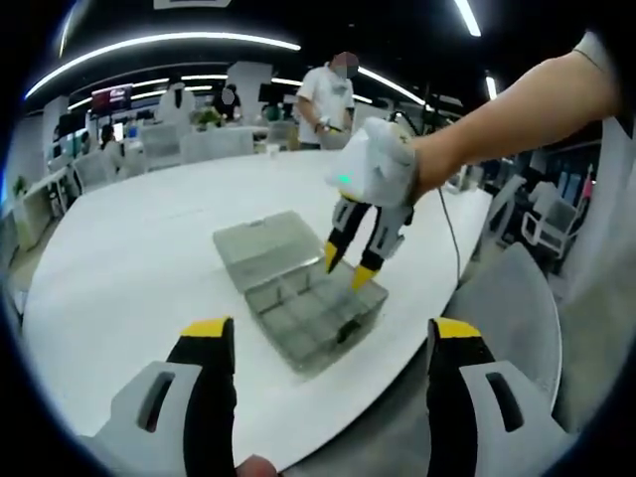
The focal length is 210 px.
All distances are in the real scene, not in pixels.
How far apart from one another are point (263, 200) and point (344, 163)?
0.482 meters

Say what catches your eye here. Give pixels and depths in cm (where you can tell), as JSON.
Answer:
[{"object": "box", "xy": [298, 303], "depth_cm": 30.2}, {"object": "cable", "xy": [452, 234]}]

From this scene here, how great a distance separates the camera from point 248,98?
151.02 inches

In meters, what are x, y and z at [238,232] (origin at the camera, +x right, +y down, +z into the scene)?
(-0.146, 0.001, 0.330)

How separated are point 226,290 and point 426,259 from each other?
0.419 metres

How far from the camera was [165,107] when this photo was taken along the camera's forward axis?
1254mm

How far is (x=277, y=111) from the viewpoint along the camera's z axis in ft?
10.374

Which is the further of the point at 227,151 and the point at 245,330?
the point at 227,151

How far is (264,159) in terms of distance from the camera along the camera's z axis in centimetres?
109.1

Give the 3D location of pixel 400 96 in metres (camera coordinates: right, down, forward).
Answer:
(1.840, -3.331, 4.223)

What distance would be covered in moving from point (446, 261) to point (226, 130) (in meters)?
1.237

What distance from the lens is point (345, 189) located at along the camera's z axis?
17.5 centimetres

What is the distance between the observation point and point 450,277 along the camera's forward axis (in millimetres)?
398

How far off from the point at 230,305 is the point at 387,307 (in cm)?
24.5

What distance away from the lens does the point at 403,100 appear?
14.050 ft

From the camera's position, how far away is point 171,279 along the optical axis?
11.34 inches

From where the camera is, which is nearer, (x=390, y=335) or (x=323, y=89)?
(x=390, y=335)

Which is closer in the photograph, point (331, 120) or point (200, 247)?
point (200, 247)
